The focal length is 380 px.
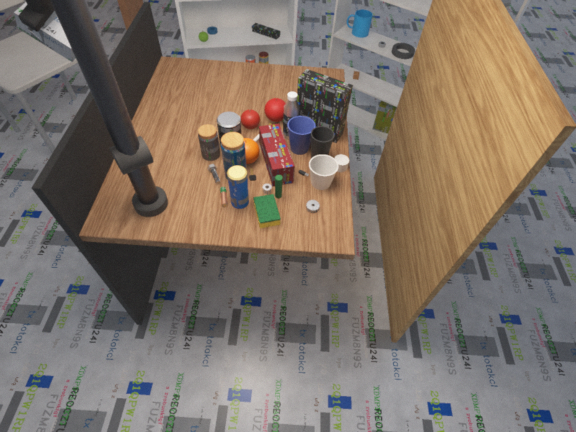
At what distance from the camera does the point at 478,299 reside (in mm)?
1676

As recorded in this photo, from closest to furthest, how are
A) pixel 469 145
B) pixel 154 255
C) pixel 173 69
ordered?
pixel 469 145, pixel 173 69, pixel 154 255

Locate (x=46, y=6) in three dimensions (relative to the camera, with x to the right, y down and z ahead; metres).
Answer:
(-0.624, -0.541, 0.978)

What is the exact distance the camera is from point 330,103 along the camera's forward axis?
1.183 meters

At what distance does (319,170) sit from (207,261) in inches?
31.59

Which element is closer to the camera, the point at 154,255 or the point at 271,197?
the point at 271,197

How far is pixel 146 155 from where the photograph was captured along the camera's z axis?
0.928 m

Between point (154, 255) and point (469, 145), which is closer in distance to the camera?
point (469, 145)

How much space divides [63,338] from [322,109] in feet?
4.364

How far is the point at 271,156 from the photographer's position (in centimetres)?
113.3

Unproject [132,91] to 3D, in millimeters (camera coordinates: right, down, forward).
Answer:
(-537, -430, 1302)

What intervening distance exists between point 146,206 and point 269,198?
345 mm

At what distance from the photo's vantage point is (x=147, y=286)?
1.586 metres

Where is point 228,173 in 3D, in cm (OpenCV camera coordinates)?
(-15.8, -11.2, 100.9)

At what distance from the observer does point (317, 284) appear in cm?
168.6

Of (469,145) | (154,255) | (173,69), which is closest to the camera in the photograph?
(469,145)

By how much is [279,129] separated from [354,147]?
1.107m

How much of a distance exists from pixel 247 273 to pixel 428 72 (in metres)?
1.087

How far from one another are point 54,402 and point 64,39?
123.2cm

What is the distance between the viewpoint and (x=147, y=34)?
139.7 cm

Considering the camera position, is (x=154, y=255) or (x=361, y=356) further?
(x=154, y=255)

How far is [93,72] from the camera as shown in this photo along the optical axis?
73.5 centimetres

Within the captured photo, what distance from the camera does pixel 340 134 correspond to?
1294 mm
